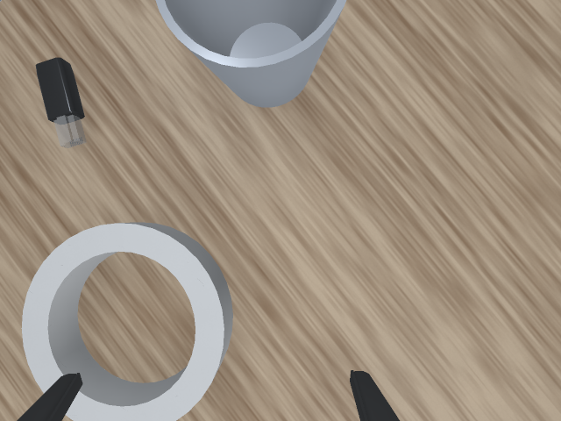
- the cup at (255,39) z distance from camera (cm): 18.8
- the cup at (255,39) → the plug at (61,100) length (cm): 11.0
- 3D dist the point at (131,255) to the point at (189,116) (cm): 8.5
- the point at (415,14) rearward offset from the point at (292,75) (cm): 5.0
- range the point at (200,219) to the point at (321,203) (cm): 6.7
